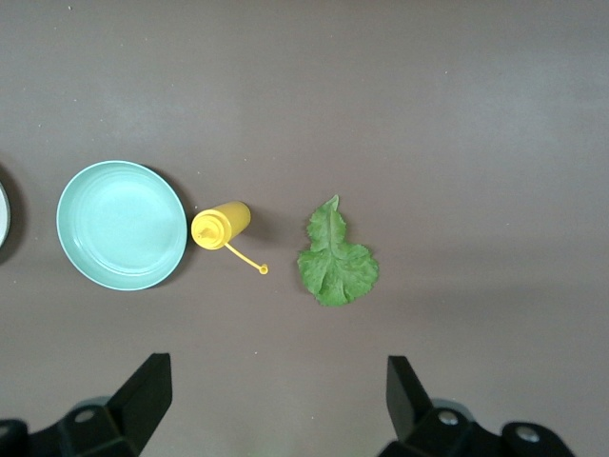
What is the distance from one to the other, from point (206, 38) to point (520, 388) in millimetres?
734

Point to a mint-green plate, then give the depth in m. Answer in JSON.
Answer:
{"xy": [121, 224], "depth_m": 0.566}

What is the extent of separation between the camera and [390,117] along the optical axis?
53.3 cm

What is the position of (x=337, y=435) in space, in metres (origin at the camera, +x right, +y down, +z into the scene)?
(0.052, 0.352, 0.627)

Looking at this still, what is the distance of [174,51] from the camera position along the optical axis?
20.73 inches

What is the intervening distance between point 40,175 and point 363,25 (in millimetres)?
533

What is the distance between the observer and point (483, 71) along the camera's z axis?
51.9 centimetres

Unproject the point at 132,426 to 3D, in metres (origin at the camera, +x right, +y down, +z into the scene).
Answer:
(-0.056, 0.063, 0.116)

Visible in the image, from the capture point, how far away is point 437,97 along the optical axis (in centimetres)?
52.7

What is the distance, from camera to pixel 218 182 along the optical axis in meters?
0.557

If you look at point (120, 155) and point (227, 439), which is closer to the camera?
point (120, 155)

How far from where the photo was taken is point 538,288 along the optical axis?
0.570m

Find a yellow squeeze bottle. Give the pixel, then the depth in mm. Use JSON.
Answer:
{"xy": [222, 226], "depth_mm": 419}

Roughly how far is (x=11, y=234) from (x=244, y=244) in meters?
0.373

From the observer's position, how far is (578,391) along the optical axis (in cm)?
59.8

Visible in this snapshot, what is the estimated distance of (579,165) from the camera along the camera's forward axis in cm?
53.7

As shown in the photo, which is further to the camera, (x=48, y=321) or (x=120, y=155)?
(x=48, y=321)

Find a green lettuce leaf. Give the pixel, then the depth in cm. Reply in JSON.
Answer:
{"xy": [336, 258], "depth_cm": 55.9}

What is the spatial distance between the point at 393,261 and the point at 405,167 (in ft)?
0.474

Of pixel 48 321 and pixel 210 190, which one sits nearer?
pixel 210 190
